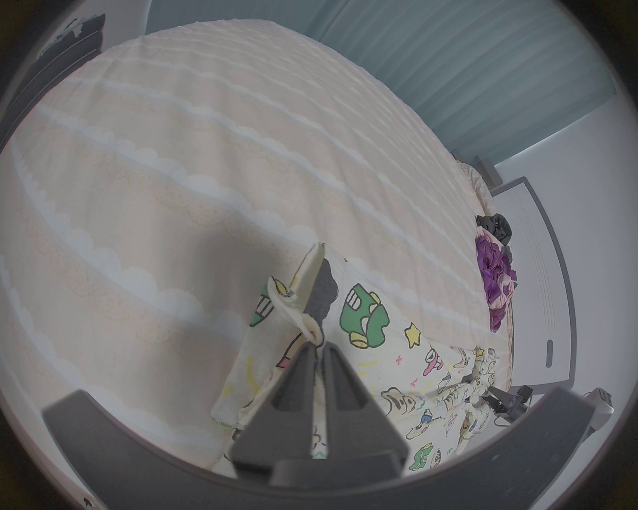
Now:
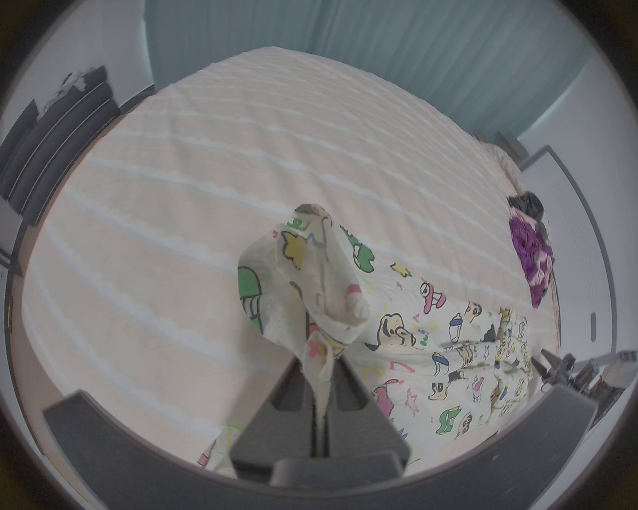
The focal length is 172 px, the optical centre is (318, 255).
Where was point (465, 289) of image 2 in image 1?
[420, 309]
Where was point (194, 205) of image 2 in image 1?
[76, 154]
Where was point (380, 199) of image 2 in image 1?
[319, 171]
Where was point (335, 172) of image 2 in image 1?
[262, 127]
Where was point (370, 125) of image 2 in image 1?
[336, 99]
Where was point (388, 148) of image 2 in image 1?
[351, 125]
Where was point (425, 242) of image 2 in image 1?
[374, 241]
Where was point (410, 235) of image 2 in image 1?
[353, 228]
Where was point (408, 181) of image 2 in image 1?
[366, 163]
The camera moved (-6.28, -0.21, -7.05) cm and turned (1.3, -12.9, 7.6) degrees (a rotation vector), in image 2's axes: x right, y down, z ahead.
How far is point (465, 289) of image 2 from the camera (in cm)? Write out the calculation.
Same point in image 1: (420, 309)
Lens distortion: too large to triangulate
Estimated depth ≈ 22.2 cm
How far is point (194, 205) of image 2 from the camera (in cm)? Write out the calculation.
Same point in image 1: (76, 154)
Lens distortion: too large to triangulate
Estimated depth ≈ 16.3 cm
